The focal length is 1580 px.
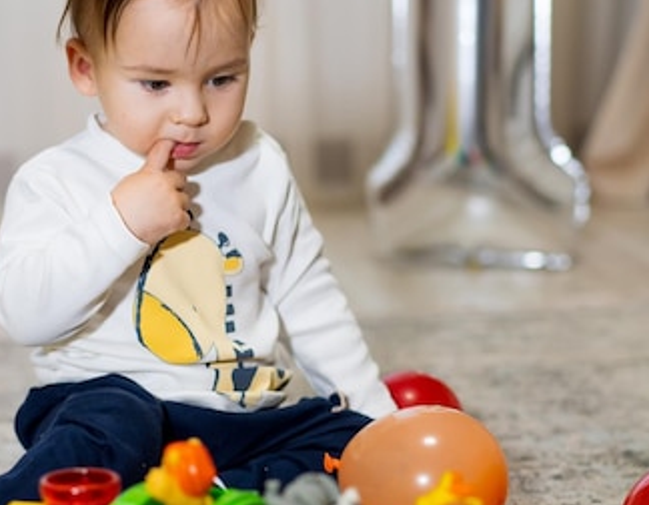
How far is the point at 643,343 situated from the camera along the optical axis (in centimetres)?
203

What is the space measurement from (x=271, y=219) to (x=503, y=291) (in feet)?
3.18

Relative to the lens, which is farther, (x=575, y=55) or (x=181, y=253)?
(x=575, y=55)

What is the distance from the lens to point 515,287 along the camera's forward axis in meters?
2.36

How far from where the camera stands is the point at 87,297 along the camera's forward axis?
1264 mm

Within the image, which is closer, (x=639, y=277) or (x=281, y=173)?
(x=281, y=173)

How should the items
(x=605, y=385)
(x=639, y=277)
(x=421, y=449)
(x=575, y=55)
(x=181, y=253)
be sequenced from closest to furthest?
(x=421, y=449), (x=181, y=253), (x=605, y=385), (x=639, y=277), (x=575, y=55)

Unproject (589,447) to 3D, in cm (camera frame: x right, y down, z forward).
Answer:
(27, 20, 162)

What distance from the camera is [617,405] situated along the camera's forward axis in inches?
69.6

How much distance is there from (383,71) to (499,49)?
580 millimetres

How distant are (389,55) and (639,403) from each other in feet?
4.37

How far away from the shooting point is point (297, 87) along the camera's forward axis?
2925 mm

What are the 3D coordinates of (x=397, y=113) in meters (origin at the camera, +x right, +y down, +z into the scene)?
(0.14, -0.26, 2.96)

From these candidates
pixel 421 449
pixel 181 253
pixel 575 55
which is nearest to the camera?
pixel 421 449

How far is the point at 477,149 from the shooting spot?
250 centimetres

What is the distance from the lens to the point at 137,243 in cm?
125

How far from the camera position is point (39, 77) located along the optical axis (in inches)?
112

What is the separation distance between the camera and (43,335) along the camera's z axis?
1.30 m

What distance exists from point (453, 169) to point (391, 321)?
0.43m

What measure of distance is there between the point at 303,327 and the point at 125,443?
10.4 inches

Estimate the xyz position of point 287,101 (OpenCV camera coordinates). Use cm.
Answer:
(-7, -28, 293)

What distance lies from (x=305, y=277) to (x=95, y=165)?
0.74ft

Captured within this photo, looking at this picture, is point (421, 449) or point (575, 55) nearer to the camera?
point (421, 449)
